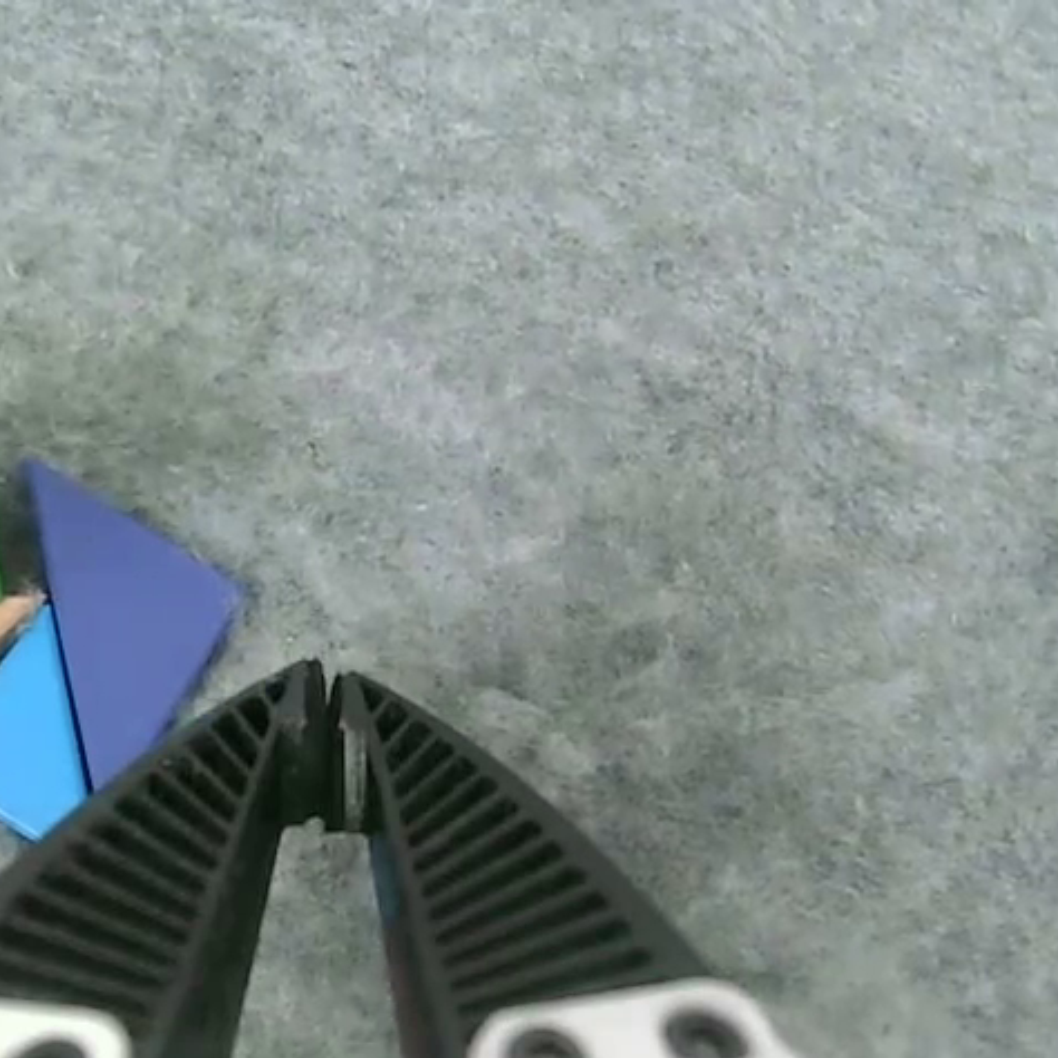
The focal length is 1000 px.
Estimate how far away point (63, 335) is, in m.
0.204
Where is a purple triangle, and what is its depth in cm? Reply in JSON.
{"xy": [141, 608], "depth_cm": 18.1}
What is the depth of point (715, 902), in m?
0.190
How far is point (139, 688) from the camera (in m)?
0.176
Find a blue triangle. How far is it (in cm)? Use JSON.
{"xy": [7, 757], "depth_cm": 16.8}
